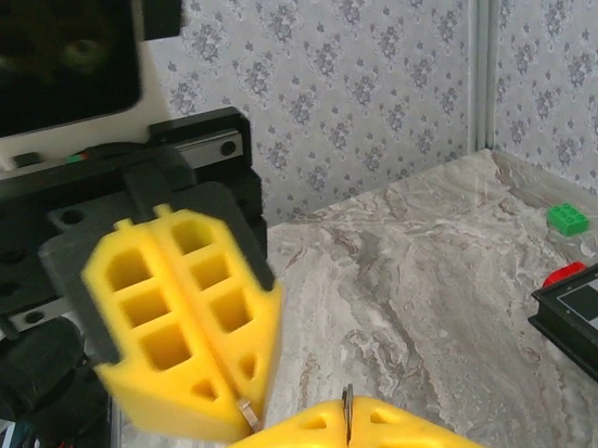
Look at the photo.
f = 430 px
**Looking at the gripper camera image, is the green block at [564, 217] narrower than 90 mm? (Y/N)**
Y.

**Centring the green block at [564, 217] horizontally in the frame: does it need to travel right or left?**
left

